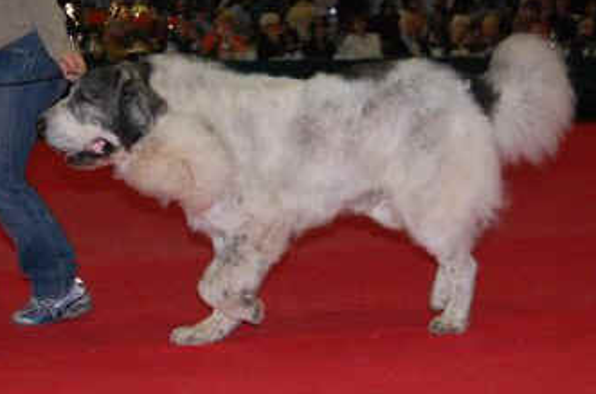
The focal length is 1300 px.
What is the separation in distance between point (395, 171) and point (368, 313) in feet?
2.62

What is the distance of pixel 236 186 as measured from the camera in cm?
573

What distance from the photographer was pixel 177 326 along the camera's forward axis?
610 centimetres

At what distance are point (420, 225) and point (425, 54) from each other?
47.8 ft

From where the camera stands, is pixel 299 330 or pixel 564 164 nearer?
pixel 299 330

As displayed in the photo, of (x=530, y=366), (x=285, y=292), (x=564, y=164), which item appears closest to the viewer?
(x=530, y=366)

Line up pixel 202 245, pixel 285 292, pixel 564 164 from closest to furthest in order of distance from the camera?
1. pixel 285 292
2. pixel 202 245
3. pixel 564 164

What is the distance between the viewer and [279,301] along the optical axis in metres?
6.74

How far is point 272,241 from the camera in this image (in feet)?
18.9

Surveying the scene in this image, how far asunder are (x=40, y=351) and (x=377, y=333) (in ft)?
4.95

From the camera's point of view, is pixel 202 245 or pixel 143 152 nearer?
pixel 143 152

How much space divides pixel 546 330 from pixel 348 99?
137 cm

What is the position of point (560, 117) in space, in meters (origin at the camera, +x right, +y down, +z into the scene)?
(1.27, -0.38, 6.34)

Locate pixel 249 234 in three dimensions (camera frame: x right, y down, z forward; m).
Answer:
(-0.22, 0.17, 5.74)

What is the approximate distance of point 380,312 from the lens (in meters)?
6.43

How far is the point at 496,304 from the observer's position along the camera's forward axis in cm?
657

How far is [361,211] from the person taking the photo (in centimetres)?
626

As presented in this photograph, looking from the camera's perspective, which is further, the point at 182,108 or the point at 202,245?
the point at 202,245

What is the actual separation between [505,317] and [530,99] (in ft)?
3.43

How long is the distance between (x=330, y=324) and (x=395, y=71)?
1231 mm

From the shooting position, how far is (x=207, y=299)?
571 centimetres

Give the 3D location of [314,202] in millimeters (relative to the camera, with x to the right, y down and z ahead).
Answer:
(73, 24, 5929)

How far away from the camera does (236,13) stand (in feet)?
64.2
